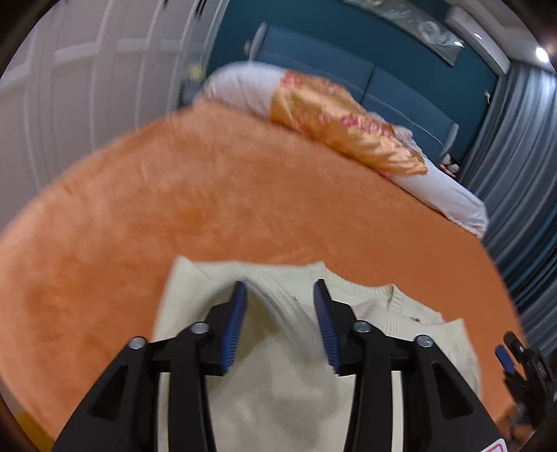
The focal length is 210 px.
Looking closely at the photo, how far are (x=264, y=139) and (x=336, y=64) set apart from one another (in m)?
1.271

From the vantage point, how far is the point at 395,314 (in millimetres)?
271

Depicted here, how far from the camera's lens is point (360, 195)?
1.906 ft

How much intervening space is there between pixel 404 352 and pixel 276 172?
0.485 m

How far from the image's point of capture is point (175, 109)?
1453 mm

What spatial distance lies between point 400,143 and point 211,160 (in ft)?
2.557

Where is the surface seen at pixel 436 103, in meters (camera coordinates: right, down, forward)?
(1.368, -1.128, 1.236)

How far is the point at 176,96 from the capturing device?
137.0cm

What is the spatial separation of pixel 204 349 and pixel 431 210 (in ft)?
3.411

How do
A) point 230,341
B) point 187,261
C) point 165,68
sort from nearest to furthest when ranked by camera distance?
point 230,341, point 187,261, point 165,68

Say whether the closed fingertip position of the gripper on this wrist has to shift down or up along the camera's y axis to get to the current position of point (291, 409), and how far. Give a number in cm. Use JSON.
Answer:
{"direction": "down", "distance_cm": 12.7}

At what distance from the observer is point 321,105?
75.7cm

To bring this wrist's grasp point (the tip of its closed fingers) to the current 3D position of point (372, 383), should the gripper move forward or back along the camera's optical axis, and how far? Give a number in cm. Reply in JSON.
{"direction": "back", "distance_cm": 8.4}

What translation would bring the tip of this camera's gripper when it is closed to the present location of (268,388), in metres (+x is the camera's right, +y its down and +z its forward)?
(-0.010, 0.105, 0.025)

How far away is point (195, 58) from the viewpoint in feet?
4.165

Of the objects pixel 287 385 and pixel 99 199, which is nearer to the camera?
pixel 287 385

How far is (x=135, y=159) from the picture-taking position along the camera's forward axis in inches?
14.11

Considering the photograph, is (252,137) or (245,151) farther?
(252,137)

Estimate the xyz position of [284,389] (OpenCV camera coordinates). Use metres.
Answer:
(0.005, 0.143, 0.158)

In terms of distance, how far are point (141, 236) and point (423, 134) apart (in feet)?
6.638

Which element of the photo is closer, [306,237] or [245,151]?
[306,237]

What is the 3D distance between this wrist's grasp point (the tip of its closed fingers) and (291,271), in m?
0.157

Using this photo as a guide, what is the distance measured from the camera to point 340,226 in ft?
1.410

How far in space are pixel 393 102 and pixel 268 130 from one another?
131.3 cm

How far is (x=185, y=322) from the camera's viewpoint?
165mm

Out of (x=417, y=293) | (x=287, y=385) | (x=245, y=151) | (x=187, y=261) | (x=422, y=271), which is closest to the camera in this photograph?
(x=287, y=385)

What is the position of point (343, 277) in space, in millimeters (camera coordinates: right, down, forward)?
(101, 71, 327)
